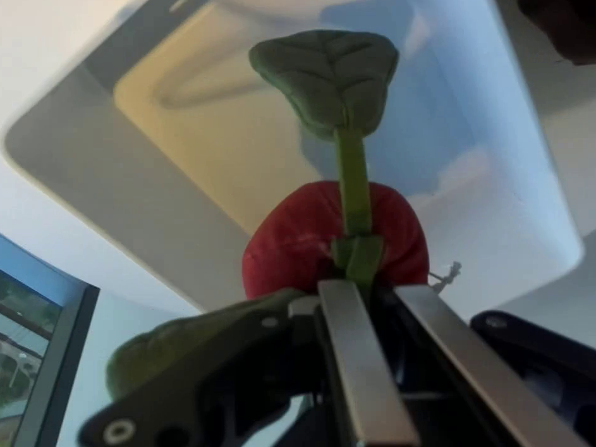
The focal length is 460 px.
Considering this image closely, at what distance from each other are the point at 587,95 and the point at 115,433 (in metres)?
0.560

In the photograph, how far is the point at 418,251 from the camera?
15.8cm

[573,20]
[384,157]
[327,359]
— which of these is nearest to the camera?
[327,359]

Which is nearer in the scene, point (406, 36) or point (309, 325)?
point (309, 325)

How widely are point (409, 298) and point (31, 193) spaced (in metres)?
0.476

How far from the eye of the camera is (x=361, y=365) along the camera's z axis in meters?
0.094

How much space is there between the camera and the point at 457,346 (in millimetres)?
105

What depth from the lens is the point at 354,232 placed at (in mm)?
153

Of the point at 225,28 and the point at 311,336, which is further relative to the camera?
the point at 225,28

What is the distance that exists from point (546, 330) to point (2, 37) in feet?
1.481

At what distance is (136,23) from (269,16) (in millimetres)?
114

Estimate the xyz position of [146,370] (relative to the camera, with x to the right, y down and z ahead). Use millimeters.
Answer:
(-42, 41, 127)

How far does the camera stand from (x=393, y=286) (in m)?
0.152

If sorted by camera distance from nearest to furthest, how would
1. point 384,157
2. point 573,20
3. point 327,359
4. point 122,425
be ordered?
1. point 122,425
2. point 327,359
3. point 573,20
4. point 384,157

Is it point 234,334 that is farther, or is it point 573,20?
point 573,20

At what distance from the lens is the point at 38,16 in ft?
1.238

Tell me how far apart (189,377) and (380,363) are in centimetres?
3.9

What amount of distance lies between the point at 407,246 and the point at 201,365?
0.084 metres

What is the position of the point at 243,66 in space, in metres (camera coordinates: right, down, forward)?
(-0.050, -0.143, 0.420)

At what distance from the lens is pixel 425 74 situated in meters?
0.445

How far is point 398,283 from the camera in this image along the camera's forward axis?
0.153 metres

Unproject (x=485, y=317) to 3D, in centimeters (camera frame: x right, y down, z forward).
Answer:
(5.0, 2.5, 12.8)

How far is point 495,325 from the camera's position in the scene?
12.4 cm
